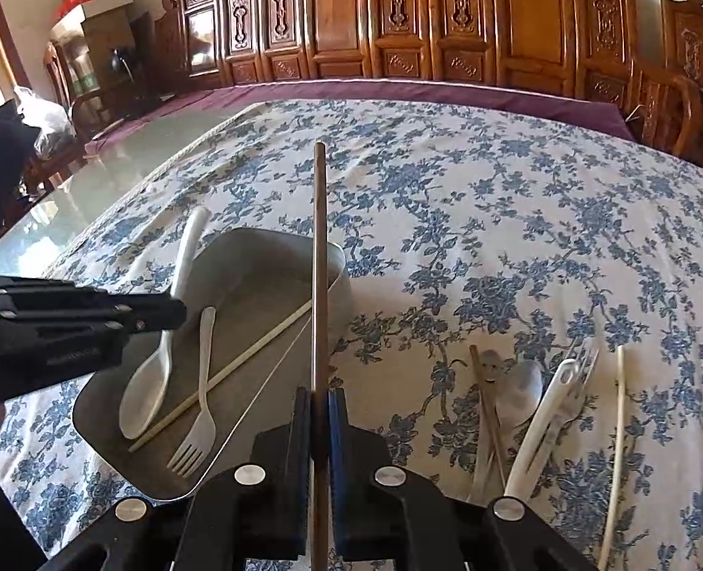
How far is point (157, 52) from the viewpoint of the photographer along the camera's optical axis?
155.8 cm

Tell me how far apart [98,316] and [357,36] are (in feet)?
4.57

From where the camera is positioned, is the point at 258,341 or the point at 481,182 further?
the point at 481,182

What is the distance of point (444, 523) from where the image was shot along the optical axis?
0.06 metres

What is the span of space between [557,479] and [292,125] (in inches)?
24.83

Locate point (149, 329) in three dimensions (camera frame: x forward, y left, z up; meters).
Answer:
(0.185, 0.109, -0.023)

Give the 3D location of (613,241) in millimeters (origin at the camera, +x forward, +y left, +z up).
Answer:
(325, -273, 49)

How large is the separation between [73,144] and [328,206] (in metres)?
1.75

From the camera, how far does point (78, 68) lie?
134.5 cm

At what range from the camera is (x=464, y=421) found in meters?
0.22

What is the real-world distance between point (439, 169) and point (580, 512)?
1.302 feet

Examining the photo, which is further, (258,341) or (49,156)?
(49,156)

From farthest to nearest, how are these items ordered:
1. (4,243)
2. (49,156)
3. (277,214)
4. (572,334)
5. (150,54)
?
(150,54) > (49,156) > (4,243) > (277,214) > (572,334)

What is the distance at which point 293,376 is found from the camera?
221 millimetres

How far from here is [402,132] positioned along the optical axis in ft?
1.78

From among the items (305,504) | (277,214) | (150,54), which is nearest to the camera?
(305,504)

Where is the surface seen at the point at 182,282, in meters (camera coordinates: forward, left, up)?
(0.265, 0.126, 0.003)

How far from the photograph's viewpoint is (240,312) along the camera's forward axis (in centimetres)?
30.9

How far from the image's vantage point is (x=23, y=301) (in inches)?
5.58

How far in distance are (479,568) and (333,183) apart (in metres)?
0.43

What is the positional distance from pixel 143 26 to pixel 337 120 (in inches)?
71.74

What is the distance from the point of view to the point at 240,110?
75.2cm

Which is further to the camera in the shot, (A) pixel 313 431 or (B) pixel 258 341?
(B) pixel 258 341
